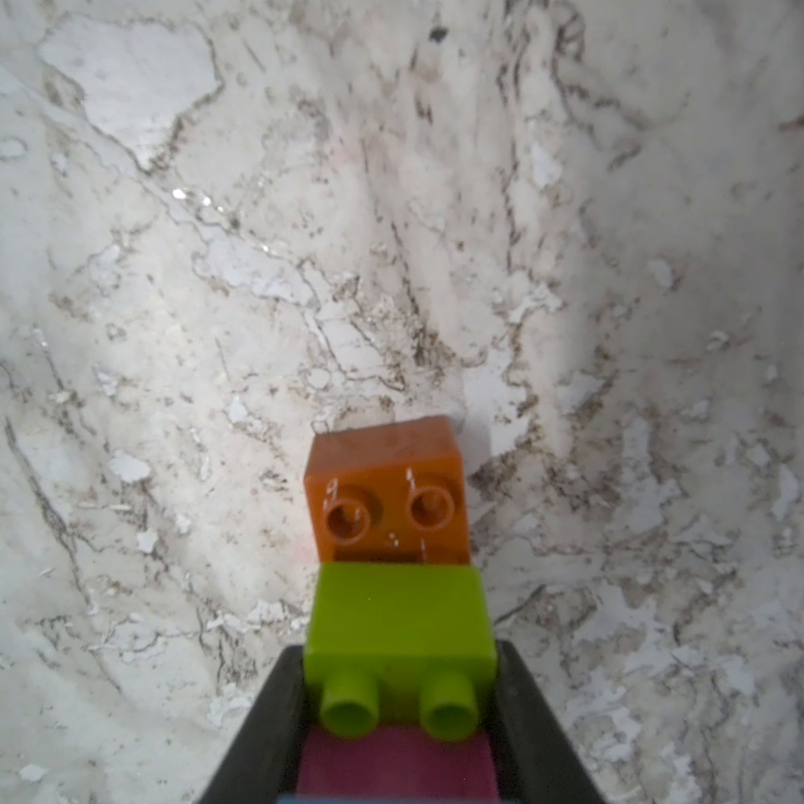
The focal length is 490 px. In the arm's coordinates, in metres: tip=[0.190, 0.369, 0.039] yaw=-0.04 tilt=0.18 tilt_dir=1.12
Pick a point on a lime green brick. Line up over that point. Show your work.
Lime green brick: at (403, 653)
Going straight down, the gripper lands at: (387, 677)
Error right in the picture ~ 0.001 m
Error up in the picture ~ 0.014 m
Picture right, in the arm's axes = (cos(yaw), sin(yaw)) = (cos(-0.04), sin(-0.04)) = (0.999, -0.040)
Picture up, in the arm's axes = (-sin(yaw), cos(yaw)) = (0.040, 0.999)
Move = error right * picture right + error up * picture up = 0.001 * (0.999, -0.040) + 0.014 * (0.040, 0.999) = (0.002, 0.014) m
Goal = tip + move = (0.190, 0.369) + (0.002, 0.014) = (0.192, 0.383) m
Length of the move = sqrt(0.002**2 + 0.014**2) = 0.014 m
Lined up to begin with (within 0.02 m)? 0.014 < 0.02, so yes
